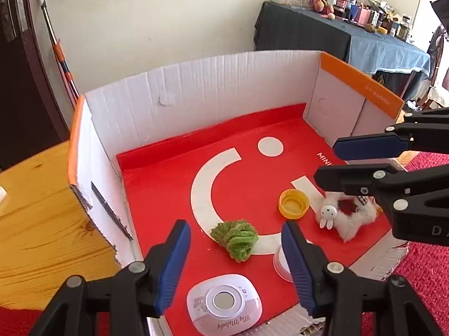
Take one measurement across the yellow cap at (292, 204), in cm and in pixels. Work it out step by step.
True span ~ 3.1 cm
Endpoints: (279, 197), (306, 211)
Apparent span = sqrt((306 - 279)**2 + (211 - 197)**2) = 30 px
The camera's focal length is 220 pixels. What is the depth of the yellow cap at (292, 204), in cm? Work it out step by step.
Depth = focal length * true span / apparent span = 220 * 3.1 / 30 = 22.7 cm
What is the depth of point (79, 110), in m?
0.139
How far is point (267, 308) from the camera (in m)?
0.152
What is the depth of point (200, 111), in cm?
23.6
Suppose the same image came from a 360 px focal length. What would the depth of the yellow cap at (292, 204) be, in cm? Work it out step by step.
Depth = focal length * true span / apparent span = 360 * 3.1 / 30 = 37.2 cm
